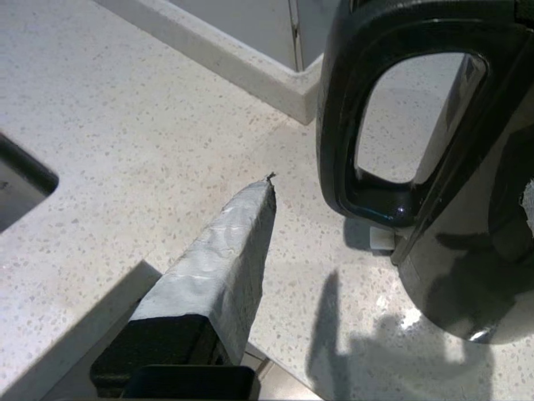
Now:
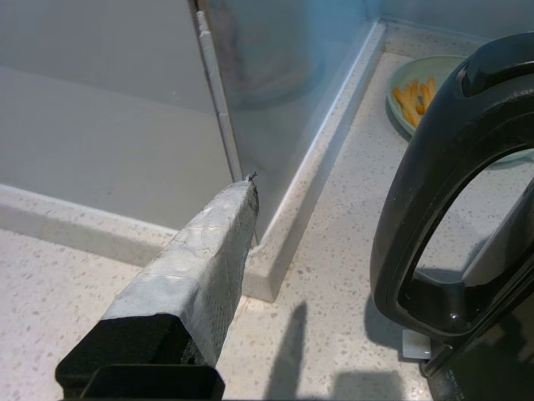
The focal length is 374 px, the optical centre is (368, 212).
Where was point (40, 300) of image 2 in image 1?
[147, 77]
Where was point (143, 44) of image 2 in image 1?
out of view
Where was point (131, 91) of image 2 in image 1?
out of view
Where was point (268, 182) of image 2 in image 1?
[320, 15]
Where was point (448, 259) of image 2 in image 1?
hidden
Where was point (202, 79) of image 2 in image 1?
out of view
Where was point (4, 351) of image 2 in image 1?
[121, 102]
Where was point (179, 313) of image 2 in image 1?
on the gripper
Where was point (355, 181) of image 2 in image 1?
hidden
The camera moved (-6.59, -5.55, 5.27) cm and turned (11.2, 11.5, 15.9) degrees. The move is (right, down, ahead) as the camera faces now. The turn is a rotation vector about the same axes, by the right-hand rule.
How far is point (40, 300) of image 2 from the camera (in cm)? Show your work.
In image 1: (147, 77)
Lens distortion: too large to triangulate
Estimated depth ~ 26.8 cm
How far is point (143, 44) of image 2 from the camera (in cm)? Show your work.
In image 1: out of view, so can't triangulate
Estimated depth ~ 15.6 cm
